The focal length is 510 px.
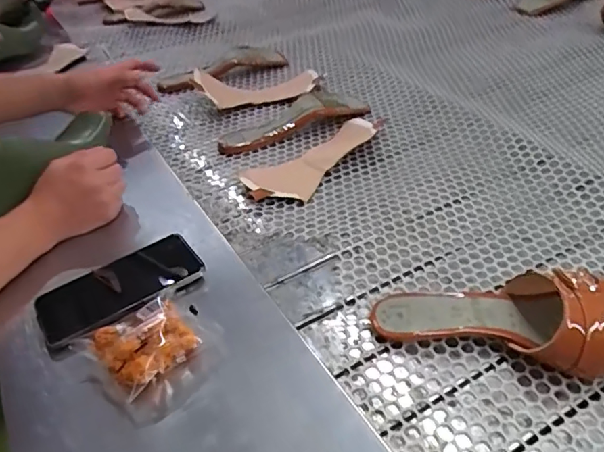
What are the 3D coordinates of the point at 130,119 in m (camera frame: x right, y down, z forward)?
(-0.282, -0.174, 0.838)

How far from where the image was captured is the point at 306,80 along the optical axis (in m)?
0.927

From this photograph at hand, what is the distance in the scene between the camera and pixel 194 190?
681 mm

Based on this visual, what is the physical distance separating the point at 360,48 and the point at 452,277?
26.48 inches

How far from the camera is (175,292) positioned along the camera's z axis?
19.90 inches

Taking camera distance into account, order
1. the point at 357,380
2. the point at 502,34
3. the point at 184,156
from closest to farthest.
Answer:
the point at 357,380, the point at 184,156, the point at 502,34

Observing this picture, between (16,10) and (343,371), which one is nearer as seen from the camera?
(343,371)

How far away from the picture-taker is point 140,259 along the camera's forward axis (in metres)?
0.534

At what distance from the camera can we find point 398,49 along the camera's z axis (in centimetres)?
103.3

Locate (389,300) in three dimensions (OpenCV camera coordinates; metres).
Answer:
(0.085, 0.073, 0.497)

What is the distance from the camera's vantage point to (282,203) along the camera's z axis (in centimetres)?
65.6

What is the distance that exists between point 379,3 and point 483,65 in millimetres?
449

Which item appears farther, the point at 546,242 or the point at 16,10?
the point at 16,10

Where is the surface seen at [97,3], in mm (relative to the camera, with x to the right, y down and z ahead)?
(-569, -619, 1419)

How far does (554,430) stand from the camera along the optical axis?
0.405 metres

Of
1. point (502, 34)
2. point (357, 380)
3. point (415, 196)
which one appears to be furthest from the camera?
point (502, 34)

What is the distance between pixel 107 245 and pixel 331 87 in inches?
20.06

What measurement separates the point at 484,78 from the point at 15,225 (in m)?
0.761

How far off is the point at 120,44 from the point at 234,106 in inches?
19.11

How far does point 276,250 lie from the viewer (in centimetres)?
59.7

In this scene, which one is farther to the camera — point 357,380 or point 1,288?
point 1,288

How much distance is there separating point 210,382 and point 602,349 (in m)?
0.316

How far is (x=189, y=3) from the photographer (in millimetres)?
1332
